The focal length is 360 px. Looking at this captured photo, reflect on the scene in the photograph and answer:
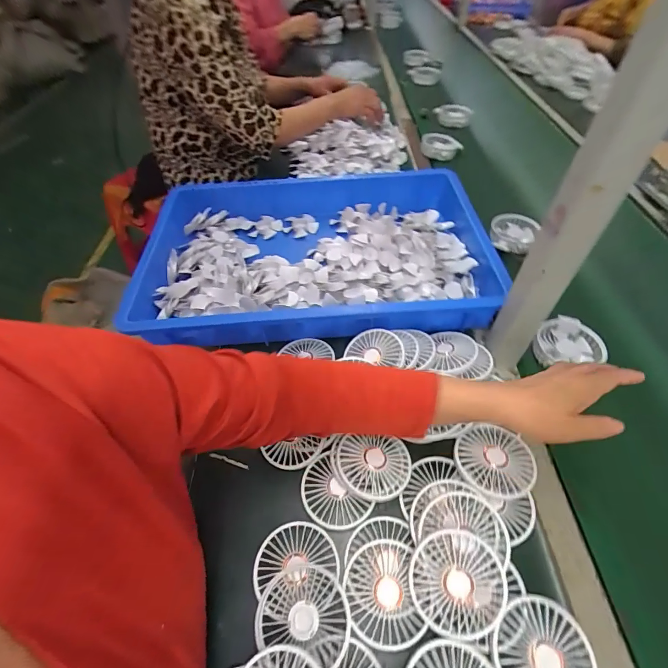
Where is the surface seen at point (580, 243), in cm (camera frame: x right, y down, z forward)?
(24.9, -9.1, 36.2)

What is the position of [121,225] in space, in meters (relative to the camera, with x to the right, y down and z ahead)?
(-0.797, -0.408, 1.342)

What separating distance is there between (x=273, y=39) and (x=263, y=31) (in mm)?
44

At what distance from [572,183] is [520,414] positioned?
0.720 ft

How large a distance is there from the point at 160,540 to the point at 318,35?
189.9 cm

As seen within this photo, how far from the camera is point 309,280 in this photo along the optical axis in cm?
60.0

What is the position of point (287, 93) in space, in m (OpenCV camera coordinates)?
(-0.144, -0.748, 1.111)

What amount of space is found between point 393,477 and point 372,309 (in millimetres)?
218

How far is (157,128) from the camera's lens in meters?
0.930

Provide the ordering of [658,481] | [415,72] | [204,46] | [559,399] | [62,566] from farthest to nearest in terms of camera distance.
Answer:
[415,72] → [204,46] → [658,481] → [559,399] → [62,566]

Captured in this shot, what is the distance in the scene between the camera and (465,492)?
1.245 ft

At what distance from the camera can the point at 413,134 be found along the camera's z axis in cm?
100.3

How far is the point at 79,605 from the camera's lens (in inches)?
7.51

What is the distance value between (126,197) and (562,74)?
5.236ft

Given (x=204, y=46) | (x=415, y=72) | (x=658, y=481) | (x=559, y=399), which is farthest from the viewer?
(x=415, y=72)

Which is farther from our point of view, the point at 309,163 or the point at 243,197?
the point at 309,163

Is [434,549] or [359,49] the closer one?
[434,549]

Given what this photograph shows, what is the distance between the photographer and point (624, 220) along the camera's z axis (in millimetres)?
611

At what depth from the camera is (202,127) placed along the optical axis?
0.926 metres

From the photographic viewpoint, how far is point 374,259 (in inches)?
24.17

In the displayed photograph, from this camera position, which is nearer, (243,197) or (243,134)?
(243,197)

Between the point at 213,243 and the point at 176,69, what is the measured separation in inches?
17.59

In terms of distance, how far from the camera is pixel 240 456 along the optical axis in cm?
45.5
